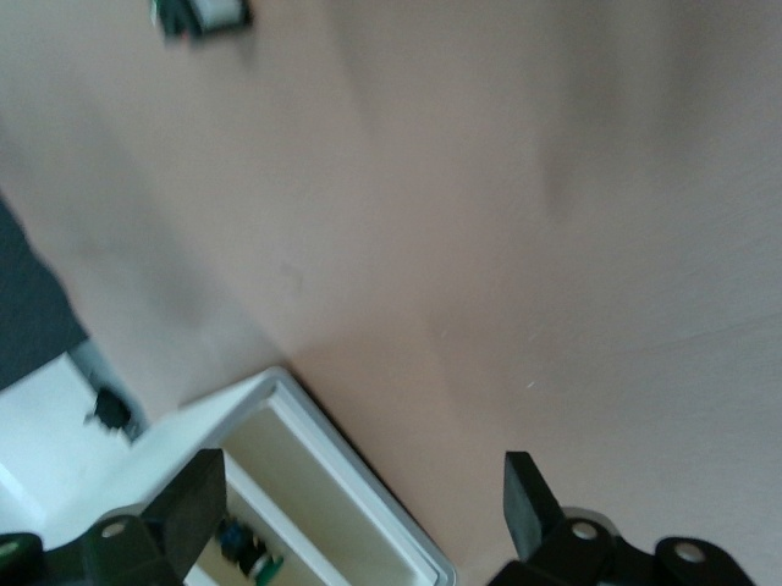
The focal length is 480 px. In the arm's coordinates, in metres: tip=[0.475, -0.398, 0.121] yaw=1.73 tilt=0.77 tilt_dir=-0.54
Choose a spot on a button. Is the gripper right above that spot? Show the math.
Button: pixel (251, 553)
Spot straight below the gripper: (503, 287)
Offset right in the picture ≈ -0.175 m
Offset up in the picture ≈ -0.320 m
Picture right, in the arm's axes = (cos(yaw), sin(yaw)) = (cos(1.73), sin(1.73)) = (-0.159, 0.987)
Picture up, in the arm's axes = (-sin(yaw), cos(yaw)) = (-0.987, -0.159)
Move = offset right × picture right + offset up × picture up = -0.175 × (-0.159, 0.987) + (-0.320) × (-0.987, -0.159) = (0.344, -0.122) m
New position = tip + move = (0.475, -0.398) + (0.344, -0.122) = (0.819, -0.520) m
Length of the move = √(0.344² + (-0.122)²) = 0.365 m
Lined up (within 0.02 m)? 0.365 ≥ 0.02, so no
